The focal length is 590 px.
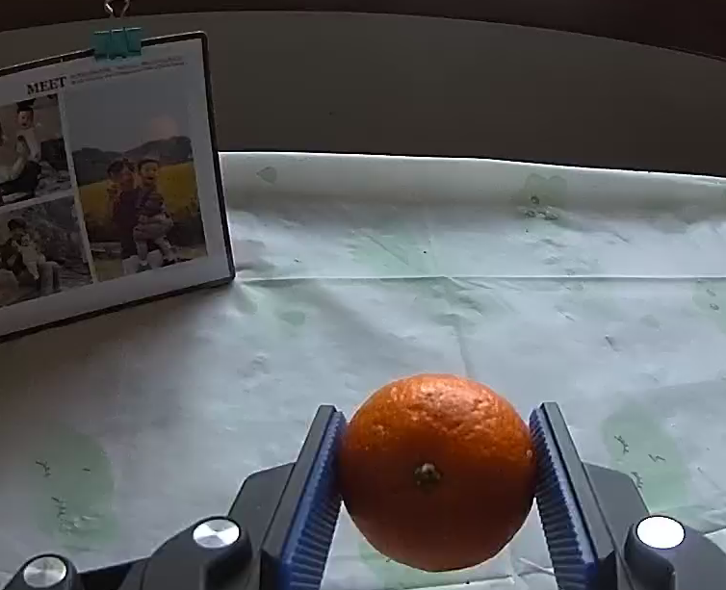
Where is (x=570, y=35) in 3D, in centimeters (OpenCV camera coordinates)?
(25.0, -32.1, 64.8)

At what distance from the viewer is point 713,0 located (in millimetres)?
619

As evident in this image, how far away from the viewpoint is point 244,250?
0.369 m

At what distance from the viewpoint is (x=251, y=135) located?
27.49 inches

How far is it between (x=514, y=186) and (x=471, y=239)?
0.067 meters

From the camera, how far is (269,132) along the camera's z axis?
69.8 centimetres

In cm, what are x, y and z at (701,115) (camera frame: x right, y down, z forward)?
(48.0, -25.8, 72.1)

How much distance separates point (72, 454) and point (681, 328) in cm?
35.6

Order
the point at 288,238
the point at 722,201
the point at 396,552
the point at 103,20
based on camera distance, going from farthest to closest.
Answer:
the point at 103,20 → the point at 722,201 → the point at 288,238 → the point at 396,552

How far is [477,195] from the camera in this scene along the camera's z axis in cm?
41.9

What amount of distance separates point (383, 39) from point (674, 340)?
480mm

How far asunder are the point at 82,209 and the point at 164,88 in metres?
0.078

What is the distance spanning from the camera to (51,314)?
0.308 m

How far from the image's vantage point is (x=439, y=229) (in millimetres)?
398

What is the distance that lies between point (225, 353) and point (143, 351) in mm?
46

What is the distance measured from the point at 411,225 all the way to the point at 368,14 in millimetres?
353

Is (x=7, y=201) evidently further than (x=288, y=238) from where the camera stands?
No

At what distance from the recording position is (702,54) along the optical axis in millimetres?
666

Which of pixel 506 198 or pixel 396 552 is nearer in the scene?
pixel 396 552

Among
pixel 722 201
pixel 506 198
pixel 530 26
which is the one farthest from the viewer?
pixel 530 26

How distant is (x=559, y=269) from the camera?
37.5 cm

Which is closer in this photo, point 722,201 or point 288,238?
point 288,238

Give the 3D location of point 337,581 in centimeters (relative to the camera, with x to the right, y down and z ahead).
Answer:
(-1.3, 11.6, 22.0)
